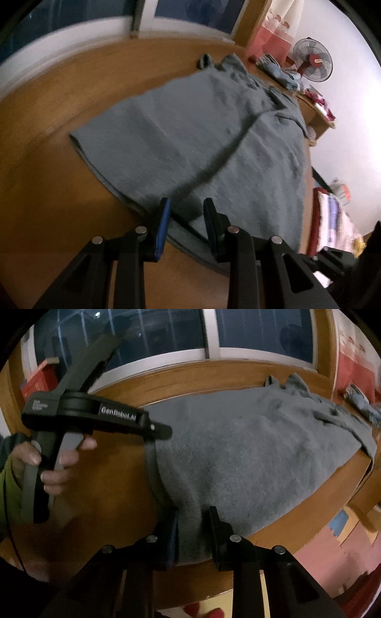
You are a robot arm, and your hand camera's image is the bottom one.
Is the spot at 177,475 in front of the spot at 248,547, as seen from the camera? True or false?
false

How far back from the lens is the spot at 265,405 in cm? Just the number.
27.8

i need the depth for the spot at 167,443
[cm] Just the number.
20.8

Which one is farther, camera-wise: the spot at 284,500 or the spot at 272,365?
spot at 272,365

